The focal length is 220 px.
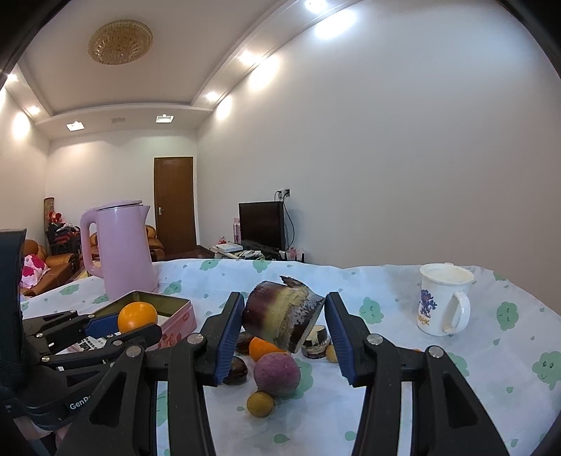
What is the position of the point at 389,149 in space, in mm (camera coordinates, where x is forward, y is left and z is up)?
(1142, -665, 580)

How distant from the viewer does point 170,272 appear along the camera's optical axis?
0.506 metres

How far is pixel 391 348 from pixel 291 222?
1.915 metres

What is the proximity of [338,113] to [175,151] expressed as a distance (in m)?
3.806

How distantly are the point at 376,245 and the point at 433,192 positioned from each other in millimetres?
516

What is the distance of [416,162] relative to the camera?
1.020 meters

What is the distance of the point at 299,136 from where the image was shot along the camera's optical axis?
1749 mm

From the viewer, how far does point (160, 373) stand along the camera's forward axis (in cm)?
6.0

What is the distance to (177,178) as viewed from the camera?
3995mm

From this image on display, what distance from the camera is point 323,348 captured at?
0.819ft

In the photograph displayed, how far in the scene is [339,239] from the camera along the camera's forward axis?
5.124 ft

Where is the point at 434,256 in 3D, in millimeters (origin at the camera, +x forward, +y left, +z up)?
(1012, -863, -85)

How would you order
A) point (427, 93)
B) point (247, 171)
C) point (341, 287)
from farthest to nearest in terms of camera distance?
point (247, 171) → point (427, 93) → point (341, 287)

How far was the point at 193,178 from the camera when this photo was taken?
4190 mm

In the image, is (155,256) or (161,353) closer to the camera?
(161,353)

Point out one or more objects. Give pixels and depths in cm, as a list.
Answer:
- white mug [443,303]: 23.9 cm

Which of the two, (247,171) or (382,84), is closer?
(382,84)

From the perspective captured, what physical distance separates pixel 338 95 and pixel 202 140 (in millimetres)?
3285
